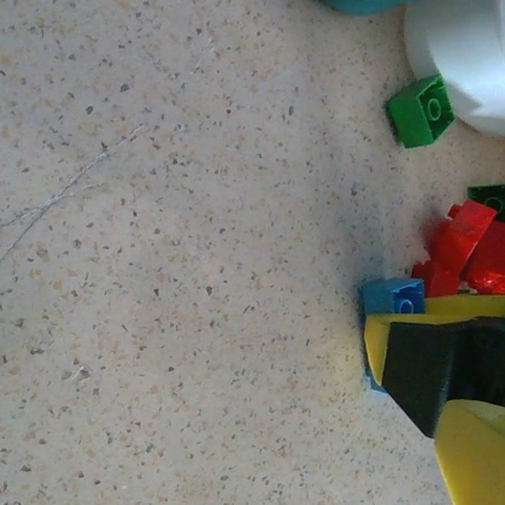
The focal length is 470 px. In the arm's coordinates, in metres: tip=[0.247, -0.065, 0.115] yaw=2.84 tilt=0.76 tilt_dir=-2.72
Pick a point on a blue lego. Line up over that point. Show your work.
Blue lego: pixel (386, 295)
Going straight down, the gripper lands at: (46, 339)
Gap right in the image ≈ 0.184 m
Gap up in the image ≈ 0.010 m
Image right, in the arm's axes = (cos(yaw), sin(yaw)) = (cos(2.84), sin(2.84)) = (-0.955, 0.297)
Image up, in the arm's axes = (-sin(yaw), cos(yaw)) = (-0.297, -0.955)
Move = gap right · image right + gap up · image up = 0.184 · (-0.955, 0.297) + 0.010 · (-0.297, -0.955) = (-0.179, 0.045) m
Target = tip + move = (0.247, -0.065) + (-0.179, 0.045) = (0.068, -0.020) m
Distance to move = √((-0.179)² + 0.045²) = 0.185 m
Lined up before moving (within 0.02 m)? 0.185 ≥ 0.02, so no
